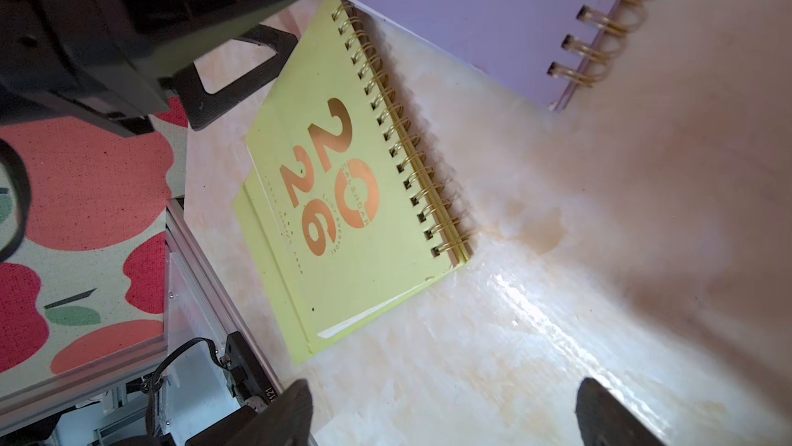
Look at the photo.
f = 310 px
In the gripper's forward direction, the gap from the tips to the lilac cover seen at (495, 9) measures 2.8 in.
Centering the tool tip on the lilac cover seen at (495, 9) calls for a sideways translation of 0.7 in right.
